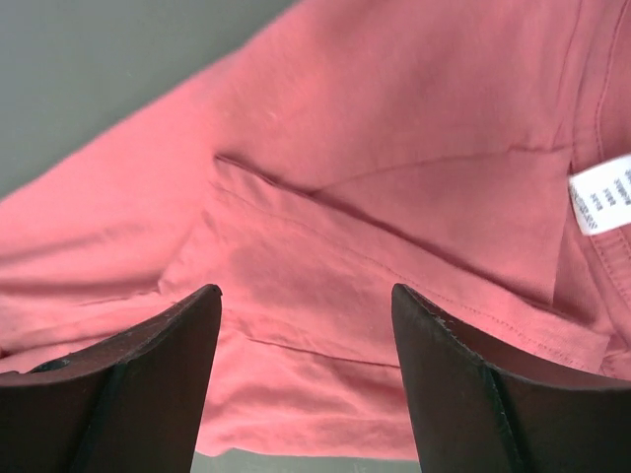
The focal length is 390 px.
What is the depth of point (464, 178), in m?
0.159
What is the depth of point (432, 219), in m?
0.166
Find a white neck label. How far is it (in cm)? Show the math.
Pixel: (601, 192)
Endpoints: (596, 165), (617, 227)
Size in the image = sqrt((617 - 596)**2 + (227 - 165)**2) = 65 px
Physical size ~ 2.5 cm
Distance = focal length * physical size / size in the image = 390 * 2.5 / 65 = 15.0 cm
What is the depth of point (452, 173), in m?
0.161
